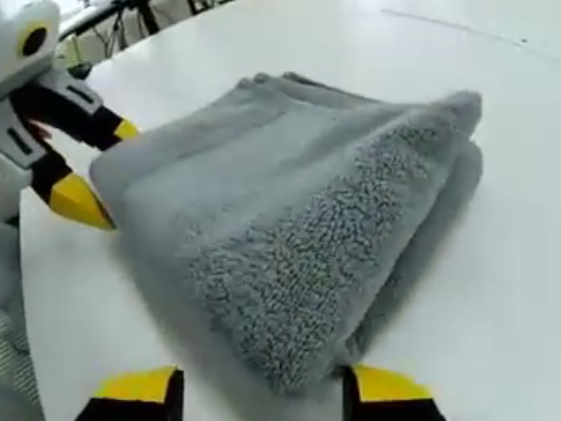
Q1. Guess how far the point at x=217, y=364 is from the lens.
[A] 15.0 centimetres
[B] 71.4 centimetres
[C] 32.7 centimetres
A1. A

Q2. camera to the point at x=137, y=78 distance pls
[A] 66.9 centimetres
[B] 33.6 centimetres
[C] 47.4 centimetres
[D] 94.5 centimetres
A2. C

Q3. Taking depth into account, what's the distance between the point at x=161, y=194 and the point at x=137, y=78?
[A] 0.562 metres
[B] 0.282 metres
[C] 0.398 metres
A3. C

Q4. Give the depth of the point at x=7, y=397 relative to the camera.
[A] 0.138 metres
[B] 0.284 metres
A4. A

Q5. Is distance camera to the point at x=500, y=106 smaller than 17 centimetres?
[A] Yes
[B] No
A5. B

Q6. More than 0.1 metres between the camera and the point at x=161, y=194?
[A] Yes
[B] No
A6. A

